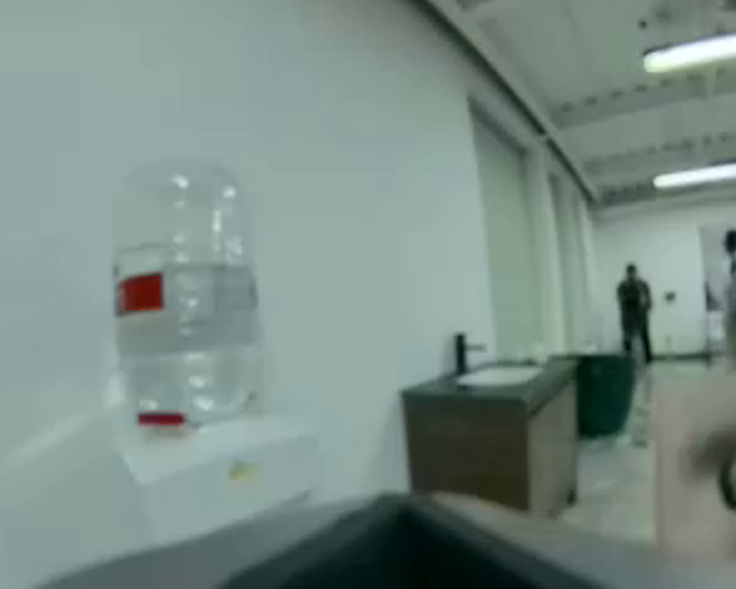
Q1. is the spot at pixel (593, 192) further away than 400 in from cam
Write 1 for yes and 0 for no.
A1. 0

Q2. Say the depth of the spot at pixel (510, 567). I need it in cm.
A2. That's 6.2 cm.

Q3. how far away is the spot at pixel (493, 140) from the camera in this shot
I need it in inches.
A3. Looks like 117.0 in.

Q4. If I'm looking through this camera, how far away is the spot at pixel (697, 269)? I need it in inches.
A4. Around 180.4 in.

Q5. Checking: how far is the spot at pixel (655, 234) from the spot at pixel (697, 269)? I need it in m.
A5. 0.875 m

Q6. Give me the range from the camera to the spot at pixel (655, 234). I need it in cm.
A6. It's 502.9 cm away.

